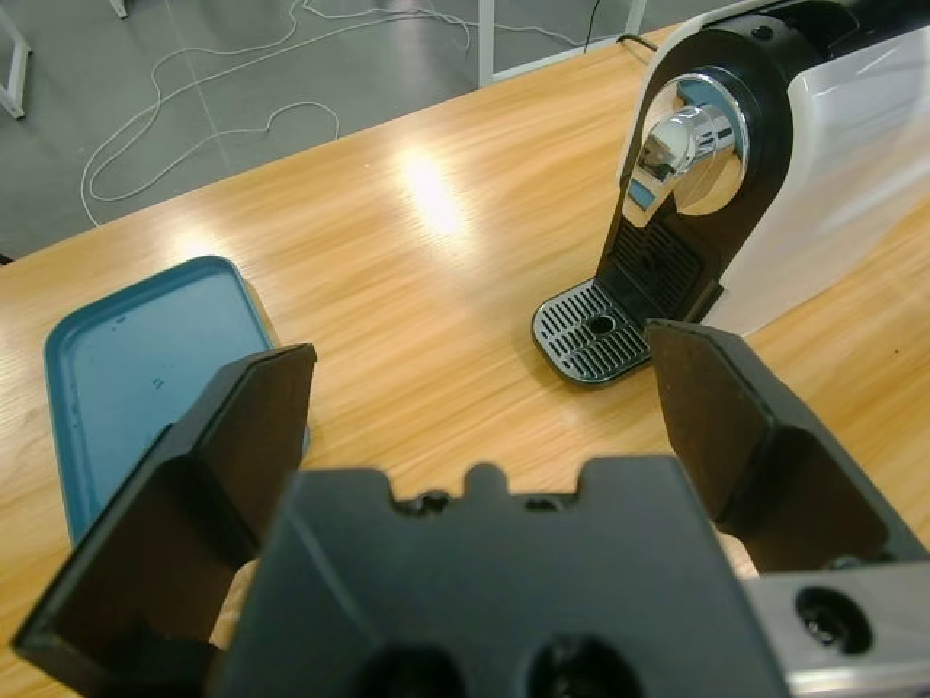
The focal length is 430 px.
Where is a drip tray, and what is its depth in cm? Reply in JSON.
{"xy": [592, 342], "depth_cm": 33.0}
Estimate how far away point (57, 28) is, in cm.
218.2
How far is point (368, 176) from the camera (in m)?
0.457
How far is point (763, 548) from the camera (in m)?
0.080
